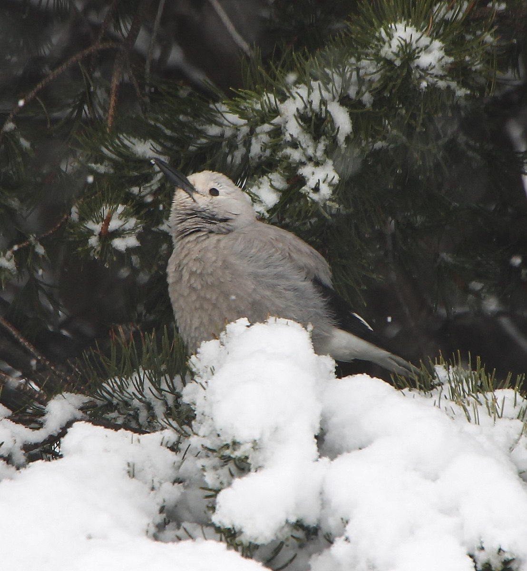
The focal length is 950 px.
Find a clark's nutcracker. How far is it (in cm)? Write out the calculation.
Position in the image: (253, 273)
Opposite edges: (153, 161), (415, 373)
Apparent span = sqrt((415 - 153)^2 + (373 - 161)^2) = 337 px
Actual span ≈ 26.0 cm
Depth = focal length * actual span / apparent span = 950 * 26.0 / 337 = 73.3 cm
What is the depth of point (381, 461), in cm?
46.3
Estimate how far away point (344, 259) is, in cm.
73.7
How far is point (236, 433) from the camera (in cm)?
46.5
